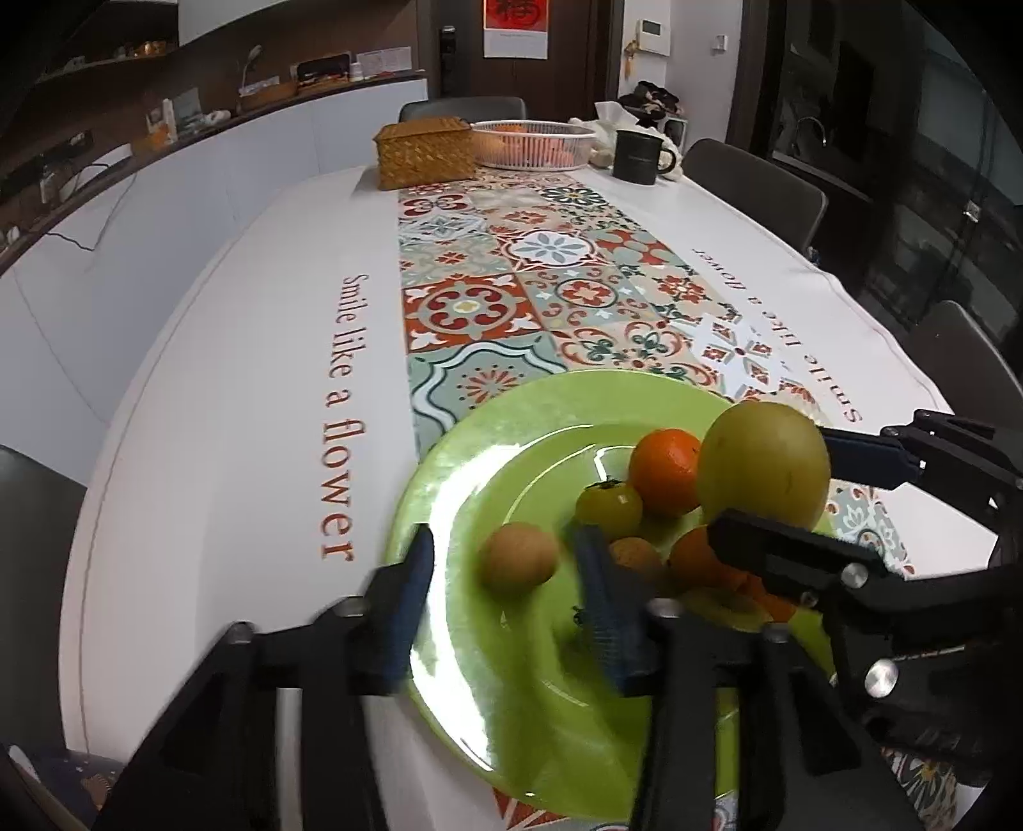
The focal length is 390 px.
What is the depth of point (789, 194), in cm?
46.0
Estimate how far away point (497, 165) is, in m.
0.591
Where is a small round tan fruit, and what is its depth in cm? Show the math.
Position in the image: (520, 552)
Opposite edges: (482, 555), (557, 561)
Span in pixels = √((557 − 482)² + (561 − 555)²) = 75 px
Physical span ≈ 2.9 cm
Distance = focal length × physical span / span in pixels = 390 × 2.9 / 75 = 15.1 cm
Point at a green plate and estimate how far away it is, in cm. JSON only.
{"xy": [509, 682], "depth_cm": 12.8}
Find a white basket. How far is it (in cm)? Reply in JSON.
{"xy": [538, 145], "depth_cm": 53.8}
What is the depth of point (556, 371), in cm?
24.8
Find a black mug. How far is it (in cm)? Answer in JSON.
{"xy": [637, 151], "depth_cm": 52.8}
